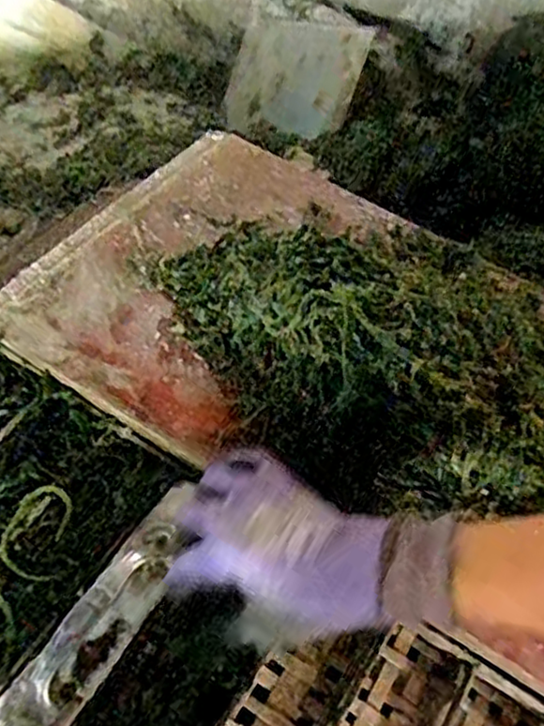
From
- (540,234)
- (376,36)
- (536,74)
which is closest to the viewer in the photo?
(540,234)

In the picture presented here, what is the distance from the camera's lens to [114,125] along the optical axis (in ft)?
3.887

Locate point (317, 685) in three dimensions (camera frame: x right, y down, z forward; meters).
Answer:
(0.030, 0.209, 0.438)

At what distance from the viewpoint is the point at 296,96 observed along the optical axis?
107.9cm

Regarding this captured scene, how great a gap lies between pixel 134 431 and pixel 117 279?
143mm

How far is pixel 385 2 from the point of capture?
3.510 ft

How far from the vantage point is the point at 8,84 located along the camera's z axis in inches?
51.35

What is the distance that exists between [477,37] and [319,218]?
573mm

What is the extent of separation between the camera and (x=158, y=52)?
4.369ft

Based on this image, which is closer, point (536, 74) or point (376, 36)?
point (536, 74)

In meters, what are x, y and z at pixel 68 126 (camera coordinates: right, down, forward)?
(-0.352, -0.410, 1.200)

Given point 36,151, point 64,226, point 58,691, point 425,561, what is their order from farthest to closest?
1. point 36,151
2. point 64,226
3. point 58,691
4. point 425,561

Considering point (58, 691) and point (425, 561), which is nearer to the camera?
point (425, 561)

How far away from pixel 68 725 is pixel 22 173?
919mm

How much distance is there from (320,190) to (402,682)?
44.5 cm

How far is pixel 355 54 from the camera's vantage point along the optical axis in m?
1.044

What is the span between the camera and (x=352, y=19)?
3.490 ft

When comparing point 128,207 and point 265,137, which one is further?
point 265,137

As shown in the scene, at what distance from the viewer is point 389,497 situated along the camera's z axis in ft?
1.511

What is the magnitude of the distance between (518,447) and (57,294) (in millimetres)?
373

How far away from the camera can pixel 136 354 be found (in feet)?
1.745

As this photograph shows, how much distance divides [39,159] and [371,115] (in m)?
0.546

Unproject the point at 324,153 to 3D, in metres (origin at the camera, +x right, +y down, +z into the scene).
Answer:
(0.080, -0.316, 1.027)
